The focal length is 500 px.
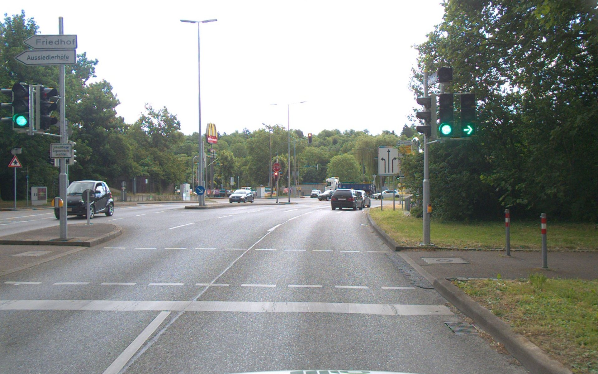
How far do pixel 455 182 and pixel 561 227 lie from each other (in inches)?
171

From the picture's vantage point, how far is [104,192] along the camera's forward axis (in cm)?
2200

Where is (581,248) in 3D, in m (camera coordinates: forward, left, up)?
(12.05, -6.66, -1.47)

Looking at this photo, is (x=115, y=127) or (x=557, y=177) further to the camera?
(x=115, y=127)

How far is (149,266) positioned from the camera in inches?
361

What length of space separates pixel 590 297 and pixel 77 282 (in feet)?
23.5

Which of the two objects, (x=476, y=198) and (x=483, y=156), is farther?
(x=483, y=156)

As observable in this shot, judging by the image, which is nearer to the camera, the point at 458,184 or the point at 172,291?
the point at 172,291

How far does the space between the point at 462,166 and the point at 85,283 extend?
628 inches

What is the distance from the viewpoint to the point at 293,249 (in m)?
11.9

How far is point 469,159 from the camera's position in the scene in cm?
2024

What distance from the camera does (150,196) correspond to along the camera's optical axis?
4924 cm

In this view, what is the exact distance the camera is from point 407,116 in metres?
21.3

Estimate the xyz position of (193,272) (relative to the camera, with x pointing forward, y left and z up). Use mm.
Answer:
(8755, 1926, -1468)

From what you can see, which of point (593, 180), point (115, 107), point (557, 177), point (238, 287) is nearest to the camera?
point (238, 287)

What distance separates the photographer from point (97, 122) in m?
45.4

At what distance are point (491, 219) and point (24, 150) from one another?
1376 inches

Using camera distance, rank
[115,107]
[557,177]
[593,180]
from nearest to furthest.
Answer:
1. [593,180]
2. [557,177]
3. [115,107]

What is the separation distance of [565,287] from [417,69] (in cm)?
1538

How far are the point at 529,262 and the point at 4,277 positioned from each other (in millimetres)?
9254

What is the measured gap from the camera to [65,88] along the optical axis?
41.6 m

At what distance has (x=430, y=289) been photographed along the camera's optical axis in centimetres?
752

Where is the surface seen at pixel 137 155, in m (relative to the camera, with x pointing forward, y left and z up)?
(51.71, 17.16, 2.80)
